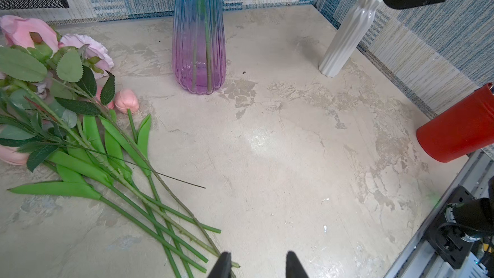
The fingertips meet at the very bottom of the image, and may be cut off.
### Tell me the along-axis distance from the gripper's tips to the stem near (109, 202).
1. 8.2 cm
2. 24.5 cm
3. 14.2 cm
4. 42.2 cm
3. 14.2 cm

### gripper to the pink flower near (126, 99) move?? left right up down fwd back
1. 22.5 cm to the left, 2.2 cm up, 26.0 cm forward
2. 22.5 cm to the right, 2.2 cm down, 26.0 cm forward
3. 22.5 cm to the left, 2.2 cm down, 26.0 cm forward
4. 22.5 cm to the right, 2.2 cm up, 26.0 cm forward
1. 22.5 cm to the left, 2.2 cm up, 26.0 cm forward

### How far does the camera sit from the large leaf near (70, 64)?
1. 27.4 cm
2. 7.3 cm
3. 14.1 cm
1. 27.4 cm

### What's the lateral misalignment of the large leaf near (70, 64) relative to the jaws?
1. 27.7 cm to the left
2. 27.7 cm to the right
1. 27.7 cm to the left

### Would a move to the left bring the gripper in line with the stem near (109, 202)?
1. No
2. Yes
2. Yes

